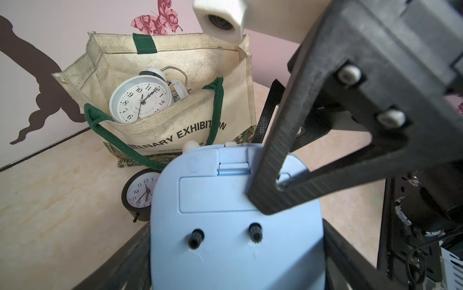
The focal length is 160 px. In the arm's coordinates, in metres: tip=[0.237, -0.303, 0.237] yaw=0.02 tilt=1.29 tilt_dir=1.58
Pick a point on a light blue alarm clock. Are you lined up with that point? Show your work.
Light blue alarm clock: at (233, 225)
Where the gripper would land if lowered straight down: (233, 230)
Error right in the image ≈ -0.001 m
Error up in the image ≈ -0.005 m (measured parallel to the ground, though from here the point appears above the landing spot)
Image right, in the arm's axes = (cos(yaw), sin(yaw)) = (cos(0.02), sin(0.02)) = (1.000, 0.020)
Image up, in the arm's axes = (-sin(yaw), cos(yaw)) = (-0.020, 1.000)
Move = error right × image right + error up × image up = -0.001 × (1.000, 0.020) + (-0.005) × (-0.020, 1.000) = (-0.001, -0.005) m
Target = tip + move = (0.237, -0.303) + (-0.001, -0.005) = (0.236, -0.308) m
Length of the move = √((-0.001)² + (-0.005)²) = 0.005 m
Lined up (within 0.02 m)? 0.005 < 0.02, so yes
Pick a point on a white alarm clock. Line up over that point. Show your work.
White alarm clock: at (140, 100)
Where the gripper would land if lowered straight down: (233, 230)
Error right in the image ≈ -0.161 m
Error up in the image ≈ 0.216 m
Image right, in the arm's axes = (cos(yaw), sin(yaw)) = (cos(0.02), sin(0.02)) = (1.000, 0.020)
Image up, in the arm's axes = (-sin(yaw), cos(yaw)) = (-0.020, 1.000)
Move = error right × image right + error up × image up = -0.161 × (1.000, 0.020) + 0.216 × (-0.020, 1.000) = (-0.165, 0.213) m
Target = tip + move = (0.237, -0.303) + (-0.165, 0.213) = (0.072, -0.090) m
Length of the move = √((-0.165)² + 0.213²) = 0.269 m
Lined up before moving (within 0.02 m)? 0.269 ≥ 0.02, so no
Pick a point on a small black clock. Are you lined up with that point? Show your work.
Small black clock: at (140, 193)
Where the gripper would land if lowered straight down: (233, 230)
Error right in the image ≈ -0.172 m
Error up in the image ≈ 0.127 m
Image right, in the arm's axes = (cos(yaw), sin(yaw)) = (cos(0.02), sin(0.02)) = (1.000, 0.020)
Image up, in the arm's axes = (-sin(yaw), cos(yaw)) = (-0.020, 1.000)
Move = error right × image right + error up × image up = -0.172 × (1.000, 0.020) + 0.127 × (-0.020, 1.000) = (-0.175, 0.124) m
Target = tip + move = (0.237, -0.303) + (-0.175, 0.124) = (0.062, -0.179) m
Length of the move = √((-0.175)² + 0.124²) = 0.214 m
Lined up (within 0.02 m)? 0.214 ≥ 0.02, so no
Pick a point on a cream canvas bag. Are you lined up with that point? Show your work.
Cream canvas bag: at (175, 125)
Where the gripper would land if lowered straight down: (233, 230)
Error right in the image ≈ -0.084 m
Error up in the image ≈ 0.156 m
Image right, in the arm's axes = (cos(yaw), sin(yaw)) = (cos(0.02), sin(0.02)) = (1.000, 0.020)
Image up, in the arm's axes = (-sin(yaw), cos(yaw)) = (-0.020, 1.000)
Move = error right × image right + error up × image up = -0.084 × (1.000, 0.020) + 0.156 × (-0.020, 1.000) = (-0.087, 0.154) m
Target = tip + move = (0.237, -0.303) + (-0.087, 0.154) = (0.150, -0.149) m
Length of the move = √((-0.087)² + 0.154²) = 0.177 m
Lined up (within 0.02 m)? 0.177 ≥ 0.02, so no
